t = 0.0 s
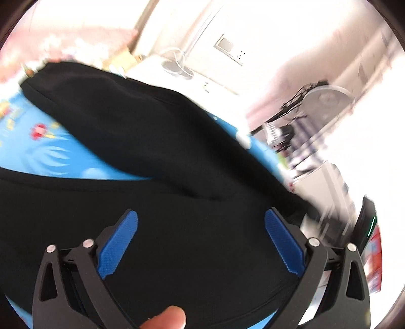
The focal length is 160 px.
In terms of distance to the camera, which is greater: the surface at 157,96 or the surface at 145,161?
The surface at 157,96.

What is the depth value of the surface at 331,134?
About 17.6 in.

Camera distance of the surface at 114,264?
About 2.6 in.

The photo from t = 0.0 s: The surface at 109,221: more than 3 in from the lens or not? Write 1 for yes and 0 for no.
1

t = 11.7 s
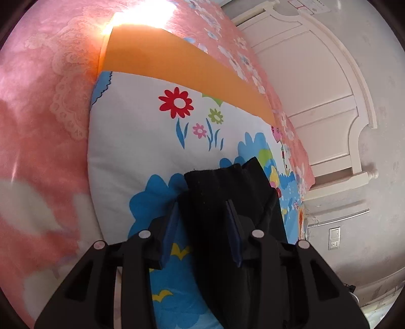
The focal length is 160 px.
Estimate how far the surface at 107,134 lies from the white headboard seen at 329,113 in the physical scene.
About 40.1 in.

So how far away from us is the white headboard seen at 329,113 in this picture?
About 25.3 in.

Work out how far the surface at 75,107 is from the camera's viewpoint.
About 3.2 in.

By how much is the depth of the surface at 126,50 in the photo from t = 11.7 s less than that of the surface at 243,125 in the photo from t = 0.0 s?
19.9 in.

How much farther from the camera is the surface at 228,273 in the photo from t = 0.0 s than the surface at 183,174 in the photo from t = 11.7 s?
2.2 in.

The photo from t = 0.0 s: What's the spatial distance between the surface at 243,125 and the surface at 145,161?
About 19.9 in.

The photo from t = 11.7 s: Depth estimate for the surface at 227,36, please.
About 20.3 in.

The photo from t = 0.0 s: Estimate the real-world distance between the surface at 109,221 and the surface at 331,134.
About 28.2 in.

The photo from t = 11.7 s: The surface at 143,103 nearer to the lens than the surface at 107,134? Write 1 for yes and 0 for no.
0

